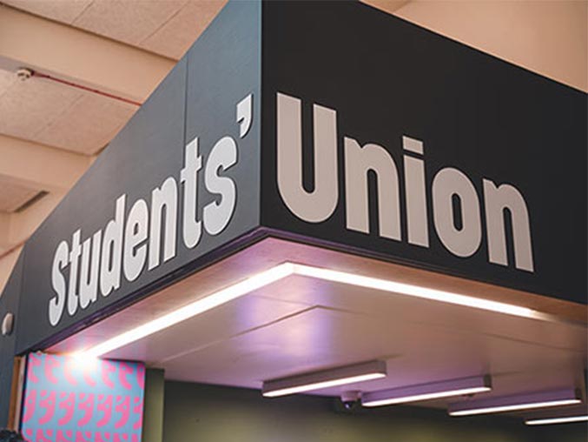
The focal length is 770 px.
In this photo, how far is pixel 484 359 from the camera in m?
4.23

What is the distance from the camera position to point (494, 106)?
2.88 metres

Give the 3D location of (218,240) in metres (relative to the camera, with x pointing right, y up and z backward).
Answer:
(-0.23, -0.06, -2.33)

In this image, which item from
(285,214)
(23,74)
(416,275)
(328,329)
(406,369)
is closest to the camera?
(285,214)

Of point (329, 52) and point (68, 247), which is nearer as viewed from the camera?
point (329, 52)

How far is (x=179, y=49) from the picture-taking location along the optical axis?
6234mm

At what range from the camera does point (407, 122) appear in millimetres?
2566

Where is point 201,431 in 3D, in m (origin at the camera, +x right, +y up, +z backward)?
(-0.64, -1.46, -5.35)

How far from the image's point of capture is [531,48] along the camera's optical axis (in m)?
4.39

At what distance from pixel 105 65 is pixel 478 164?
4.16m

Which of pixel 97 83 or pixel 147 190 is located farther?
pixel 97 83

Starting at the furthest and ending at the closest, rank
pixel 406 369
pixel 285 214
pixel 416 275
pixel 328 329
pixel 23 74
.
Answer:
pixel 23 74 → pixel 406 369 → pixel 328 329 → pixel 416 275 → pixel 285 214

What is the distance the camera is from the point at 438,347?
3.91 metres

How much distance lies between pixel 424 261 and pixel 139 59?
177 inches

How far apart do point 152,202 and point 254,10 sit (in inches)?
34.9

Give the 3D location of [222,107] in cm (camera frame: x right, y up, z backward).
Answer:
(-23, 36, -246)

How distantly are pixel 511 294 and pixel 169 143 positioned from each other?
4.50 ft

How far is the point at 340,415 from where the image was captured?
5973 mm

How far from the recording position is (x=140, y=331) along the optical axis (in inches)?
140

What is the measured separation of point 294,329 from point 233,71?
55.8 inches

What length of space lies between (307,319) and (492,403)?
3.02 metres

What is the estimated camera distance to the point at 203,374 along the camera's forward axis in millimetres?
4922
